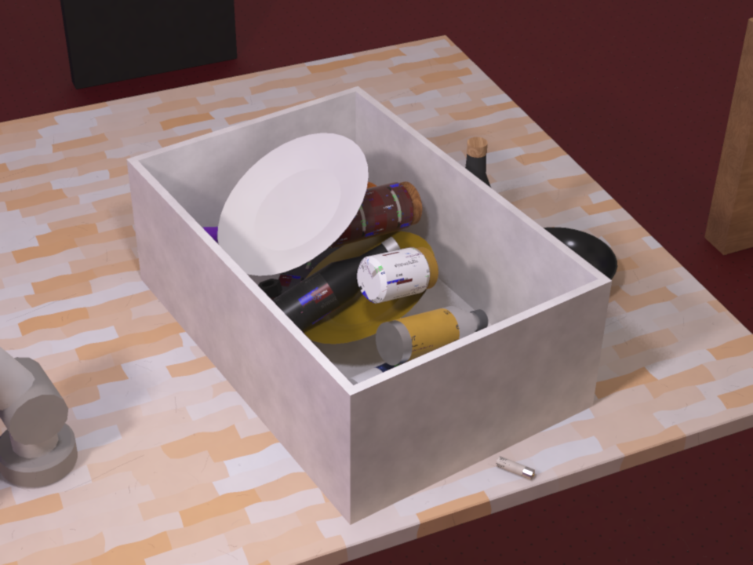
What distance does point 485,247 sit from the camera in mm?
1905

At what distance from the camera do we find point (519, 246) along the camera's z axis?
182.9cm

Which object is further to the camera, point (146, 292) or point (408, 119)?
point (408, 119)

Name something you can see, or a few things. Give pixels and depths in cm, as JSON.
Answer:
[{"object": "battery", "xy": [515, 468], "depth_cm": 171.9}]

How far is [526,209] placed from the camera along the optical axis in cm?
221.2

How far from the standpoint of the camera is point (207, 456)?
5.729ft

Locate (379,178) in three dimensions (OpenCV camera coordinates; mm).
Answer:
(4, -166, 2107)

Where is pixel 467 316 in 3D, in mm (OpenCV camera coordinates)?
(124, 47, 1812)

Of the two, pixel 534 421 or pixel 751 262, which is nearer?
pixel 534 421

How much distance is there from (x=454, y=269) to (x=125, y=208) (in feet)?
1.91

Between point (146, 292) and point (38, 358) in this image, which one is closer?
point (38, 358)

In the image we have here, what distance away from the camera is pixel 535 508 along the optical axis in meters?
2.53

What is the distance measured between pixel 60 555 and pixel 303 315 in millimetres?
468

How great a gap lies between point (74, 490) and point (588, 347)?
2.280 feet

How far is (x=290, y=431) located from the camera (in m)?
1.72

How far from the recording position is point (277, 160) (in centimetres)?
196.5

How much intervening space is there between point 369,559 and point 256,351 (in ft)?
2.71

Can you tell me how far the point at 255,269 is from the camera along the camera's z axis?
184.8cm
